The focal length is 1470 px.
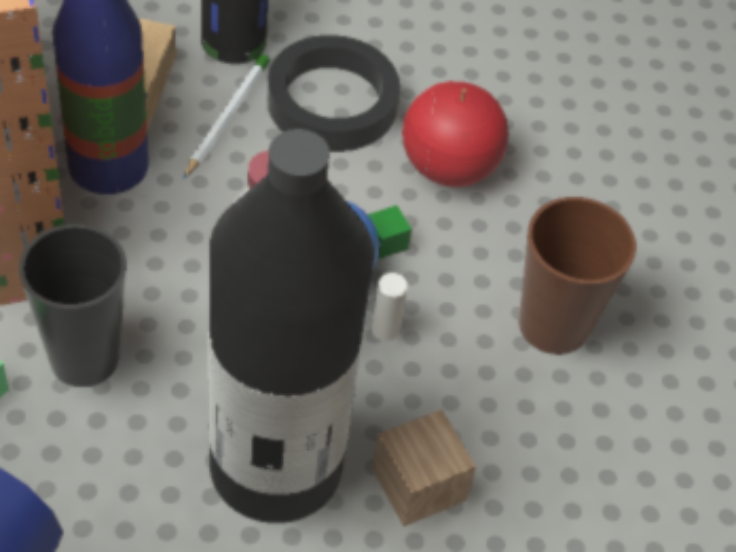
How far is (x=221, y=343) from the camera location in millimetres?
813

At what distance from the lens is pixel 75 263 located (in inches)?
38.00

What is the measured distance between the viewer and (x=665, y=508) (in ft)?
3.206

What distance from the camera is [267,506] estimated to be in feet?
3.046

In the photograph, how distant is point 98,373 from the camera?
0.984 meters

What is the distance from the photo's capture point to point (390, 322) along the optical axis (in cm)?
101.8

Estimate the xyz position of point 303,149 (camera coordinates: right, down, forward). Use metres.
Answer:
(-0.032, -0.062, 0.725)

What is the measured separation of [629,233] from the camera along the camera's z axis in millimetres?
985

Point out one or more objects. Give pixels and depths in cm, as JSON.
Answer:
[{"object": "cylinder", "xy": [390, 307], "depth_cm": 100.4}, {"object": "cube", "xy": [392, 231], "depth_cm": 106.6}, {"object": "cup", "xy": [77, 280], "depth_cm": 97.8}]

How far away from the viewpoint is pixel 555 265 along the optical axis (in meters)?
1.045

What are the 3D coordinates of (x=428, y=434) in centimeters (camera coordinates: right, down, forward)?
(3.9, 10.1, 94.1)
